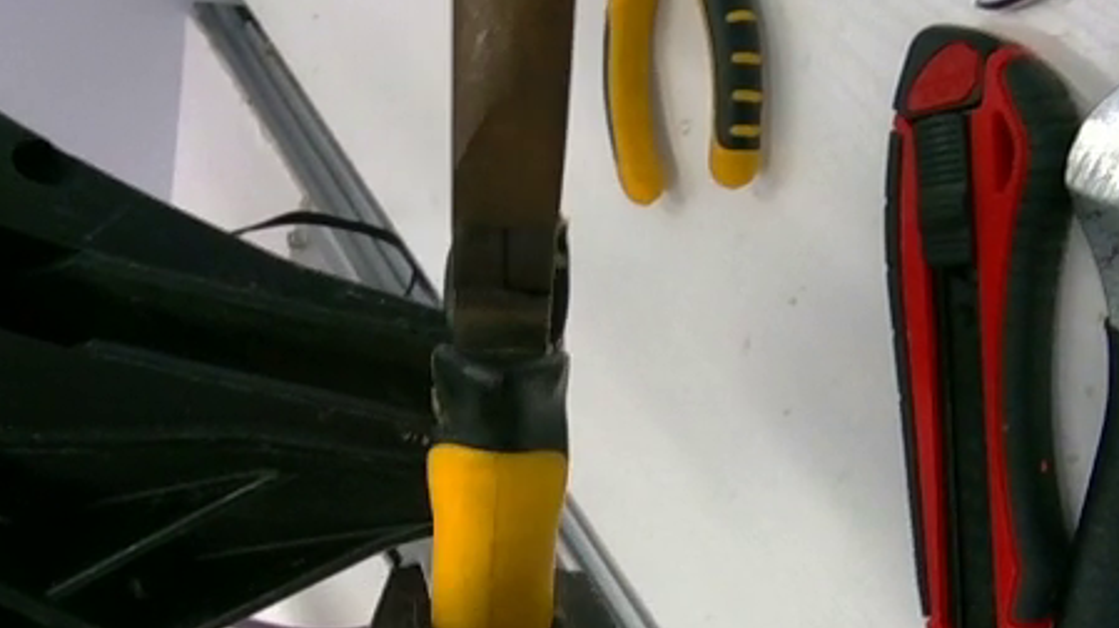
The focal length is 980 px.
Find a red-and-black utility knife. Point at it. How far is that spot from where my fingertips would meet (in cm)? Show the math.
Where the fingertips would meet: at (492, 589), depth ~ 14.9 cm
Red-and-black utility knife: at (983, 130), depth ~ 20.2 cm
Ahead = object depth - fingertip depth = 20.2 - 14.9 = 5.3 cm
Right of the fingertips ~ 10.1 cm
Down from the fingertips ~ -8.7 cm
Total distance = sqrt(ahead**2 + right**2 + down**2) = sqrt(5.3**2 + 10.1**2 + (-8.7)**2) = 14.3 cm
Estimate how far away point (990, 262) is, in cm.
20.6
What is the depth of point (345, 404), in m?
0.138
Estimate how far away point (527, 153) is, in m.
0.084
